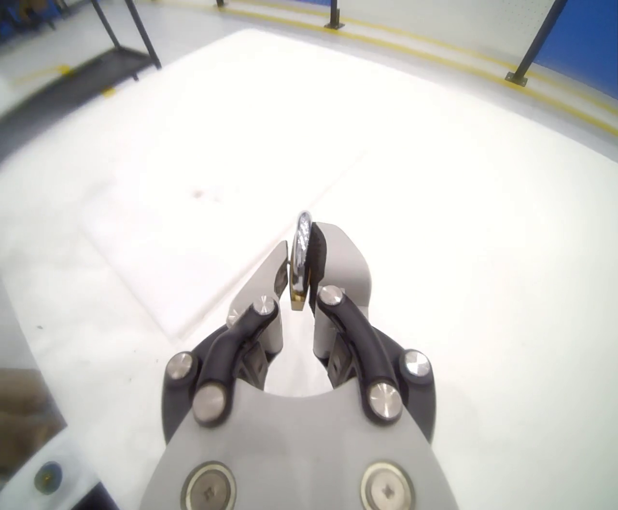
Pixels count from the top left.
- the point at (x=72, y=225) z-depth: 0.258 meters
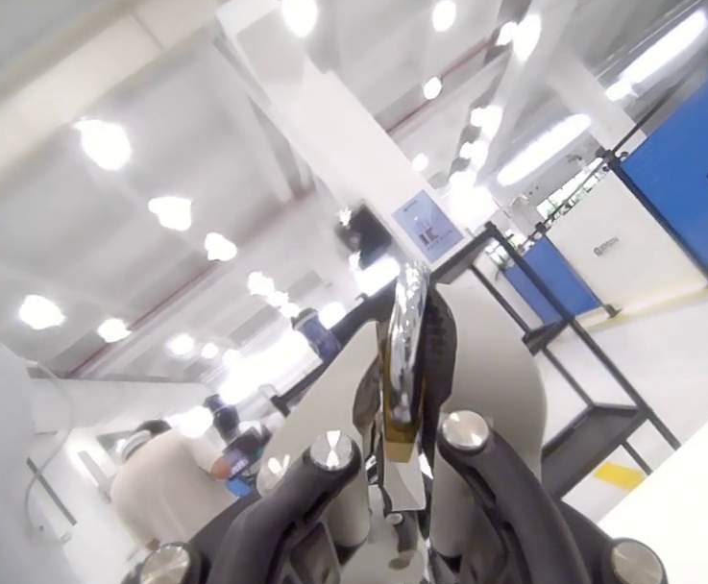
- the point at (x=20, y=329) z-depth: 5.320 meters
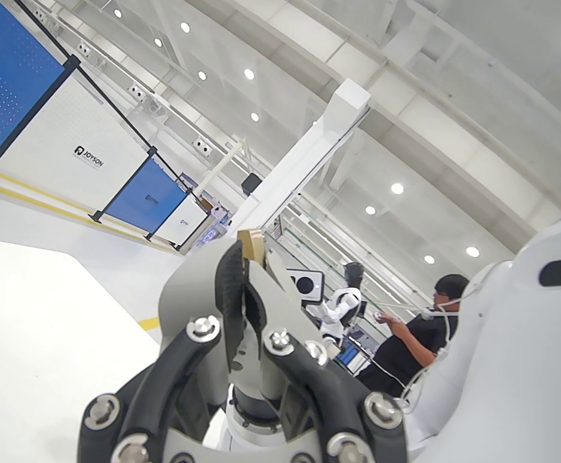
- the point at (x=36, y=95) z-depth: 1.942 meters
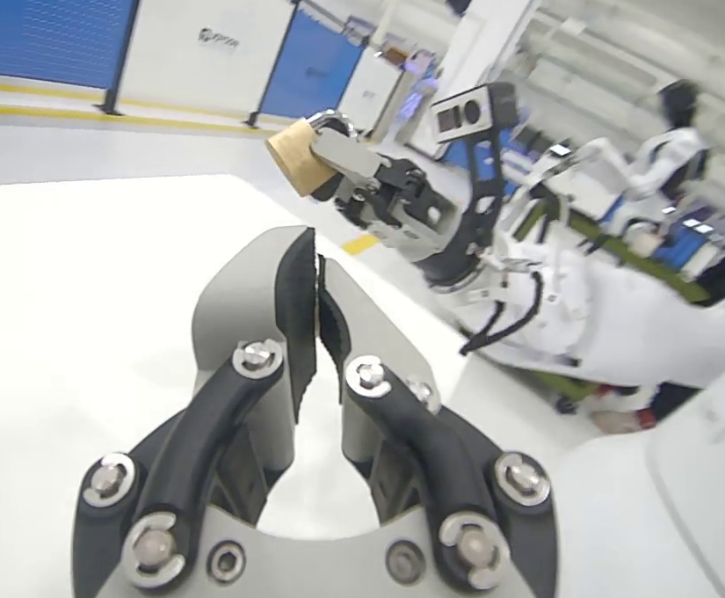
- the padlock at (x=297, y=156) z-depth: 0.271 meters
